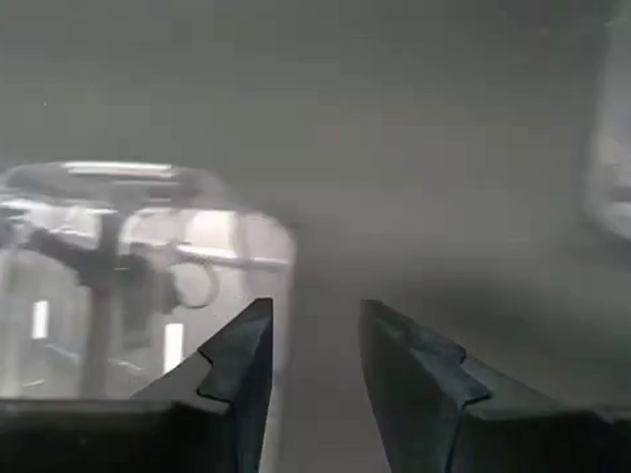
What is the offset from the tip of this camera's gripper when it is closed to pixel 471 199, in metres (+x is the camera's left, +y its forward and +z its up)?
(-0.094, 0.161, 0.042)

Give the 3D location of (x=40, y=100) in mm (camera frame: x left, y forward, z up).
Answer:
(259, 375, 128)

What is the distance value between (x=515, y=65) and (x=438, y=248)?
0.121 metres

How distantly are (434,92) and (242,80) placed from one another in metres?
0.139

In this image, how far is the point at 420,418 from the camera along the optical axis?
0.244 feet

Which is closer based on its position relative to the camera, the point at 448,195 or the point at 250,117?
the point at 448,195

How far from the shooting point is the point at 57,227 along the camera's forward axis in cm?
35.9

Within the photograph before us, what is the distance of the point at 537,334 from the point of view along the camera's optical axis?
25.7 centimetres

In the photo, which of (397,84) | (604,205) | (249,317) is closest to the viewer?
(249,317)

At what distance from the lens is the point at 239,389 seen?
6.1 centimetres

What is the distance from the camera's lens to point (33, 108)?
1.234ft

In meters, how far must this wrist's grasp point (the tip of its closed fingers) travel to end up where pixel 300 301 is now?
0.186

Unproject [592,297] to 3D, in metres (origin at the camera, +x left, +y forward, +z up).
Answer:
(-0.155, 0.252, -0.034)

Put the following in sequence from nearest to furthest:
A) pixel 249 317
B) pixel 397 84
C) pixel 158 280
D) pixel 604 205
pixel 249 317 < pixel 604 205 < pixel 397 84 < pixel 158 280

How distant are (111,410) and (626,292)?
286mm

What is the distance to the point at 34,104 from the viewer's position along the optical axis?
1.236ft

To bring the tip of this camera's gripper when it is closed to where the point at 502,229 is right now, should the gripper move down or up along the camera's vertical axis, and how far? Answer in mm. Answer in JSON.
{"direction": "up", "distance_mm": 23}

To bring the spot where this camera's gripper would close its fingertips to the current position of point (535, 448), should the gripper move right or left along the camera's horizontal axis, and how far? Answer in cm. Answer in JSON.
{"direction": "right", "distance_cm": 2.3}

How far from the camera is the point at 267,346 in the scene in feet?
0.291

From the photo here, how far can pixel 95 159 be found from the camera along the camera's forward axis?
1.153 ft

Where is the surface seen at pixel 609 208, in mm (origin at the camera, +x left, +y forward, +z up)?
(-163, 251, 16)

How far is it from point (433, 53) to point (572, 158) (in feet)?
0.347

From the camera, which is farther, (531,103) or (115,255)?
(115,255)

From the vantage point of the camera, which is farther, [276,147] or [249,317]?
[276,147]

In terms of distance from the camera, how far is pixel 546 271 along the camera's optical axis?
258 mm

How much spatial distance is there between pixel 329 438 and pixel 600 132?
0.815 ft

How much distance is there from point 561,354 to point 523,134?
0.129m
